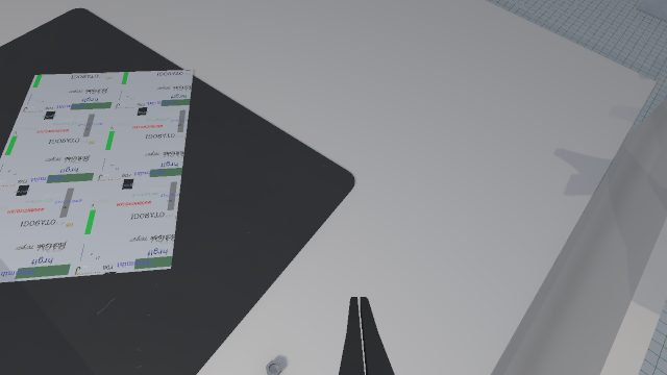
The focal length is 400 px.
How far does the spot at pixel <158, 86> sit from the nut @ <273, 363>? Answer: 15.5 inches
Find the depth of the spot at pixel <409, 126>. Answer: 20.9 inches
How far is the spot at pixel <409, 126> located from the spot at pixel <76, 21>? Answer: 20.8 inches
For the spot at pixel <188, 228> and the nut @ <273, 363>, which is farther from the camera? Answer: the spot at pixel <188, 228>
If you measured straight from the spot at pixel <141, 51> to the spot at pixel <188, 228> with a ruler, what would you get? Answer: 12.1 inches
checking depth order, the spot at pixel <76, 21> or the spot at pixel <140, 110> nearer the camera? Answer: the spot at pixel <140, 110>
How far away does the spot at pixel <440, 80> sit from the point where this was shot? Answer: 22.9 inches
